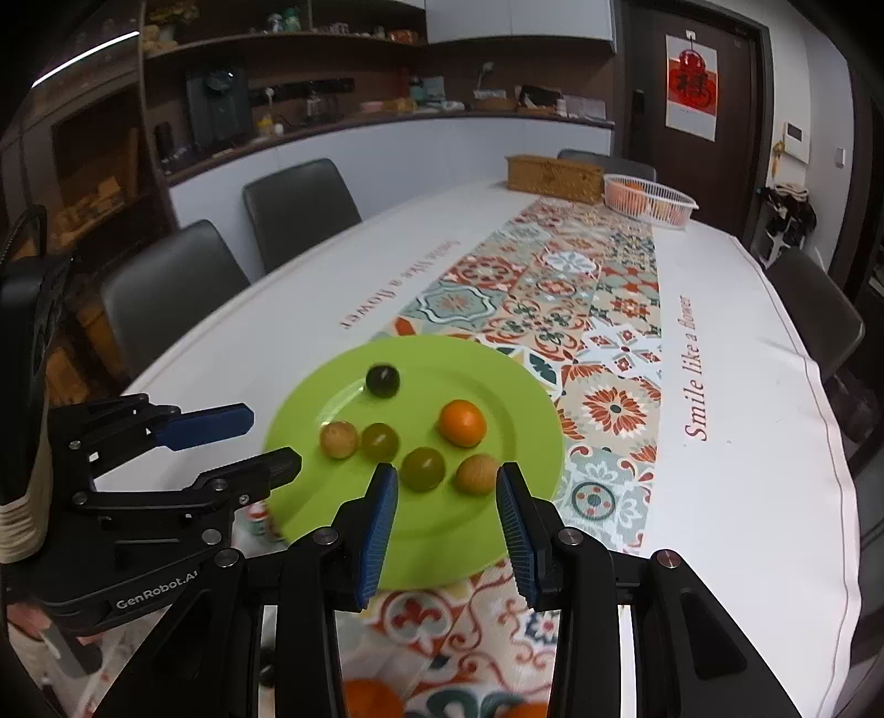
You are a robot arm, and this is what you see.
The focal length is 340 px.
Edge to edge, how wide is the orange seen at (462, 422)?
35 mm

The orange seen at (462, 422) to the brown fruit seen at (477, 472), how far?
38 mm

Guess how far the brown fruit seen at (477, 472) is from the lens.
205 mm

